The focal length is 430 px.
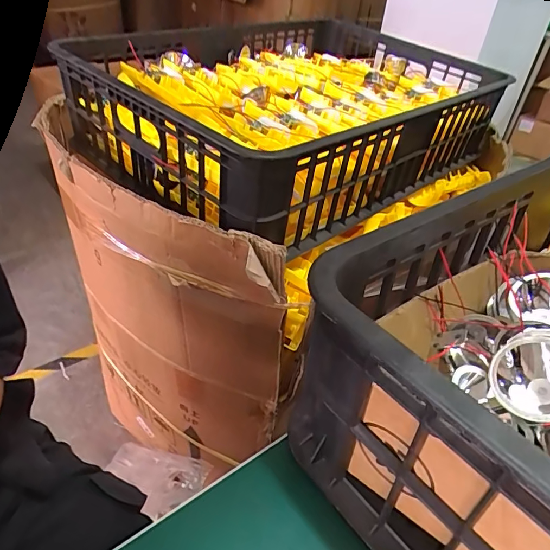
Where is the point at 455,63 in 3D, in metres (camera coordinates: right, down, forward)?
(0.261, -0.306, 0.625)

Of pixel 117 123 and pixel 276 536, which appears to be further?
pixel 117 123

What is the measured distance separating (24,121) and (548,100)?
231.3 centimetres

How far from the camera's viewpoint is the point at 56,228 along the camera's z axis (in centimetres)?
165.4

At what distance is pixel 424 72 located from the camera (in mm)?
700

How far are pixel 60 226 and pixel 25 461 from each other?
57.43 inches

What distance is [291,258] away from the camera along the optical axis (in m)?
0.485

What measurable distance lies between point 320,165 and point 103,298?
0.392 m

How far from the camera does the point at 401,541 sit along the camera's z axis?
0.237 metres

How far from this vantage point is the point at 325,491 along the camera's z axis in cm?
25.6

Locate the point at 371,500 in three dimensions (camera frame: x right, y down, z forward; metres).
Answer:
(0.056, 0.130, 0.249)

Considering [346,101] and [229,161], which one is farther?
[346,101]

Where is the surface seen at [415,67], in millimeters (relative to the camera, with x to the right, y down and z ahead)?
(232, -344, 717)

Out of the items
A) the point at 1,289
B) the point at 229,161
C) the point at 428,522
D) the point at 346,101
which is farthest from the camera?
the point at 346,101

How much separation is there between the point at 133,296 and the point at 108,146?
193 millimetres

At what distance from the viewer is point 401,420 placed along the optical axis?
0.666 ft

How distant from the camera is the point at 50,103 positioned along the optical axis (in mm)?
610

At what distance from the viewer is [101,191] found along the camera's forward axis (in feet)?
1.531

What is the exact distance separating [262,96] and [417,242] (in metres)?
0.394

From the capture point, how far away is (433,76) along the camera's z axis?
70.7cm

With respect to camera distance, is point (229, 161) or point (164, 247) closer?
point (229, 161)

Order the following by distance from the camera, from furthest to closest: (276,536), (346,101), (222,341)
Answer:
(346,101) → (222,341) → (276,536)

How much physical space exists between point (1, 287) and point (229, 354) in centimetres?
26.6
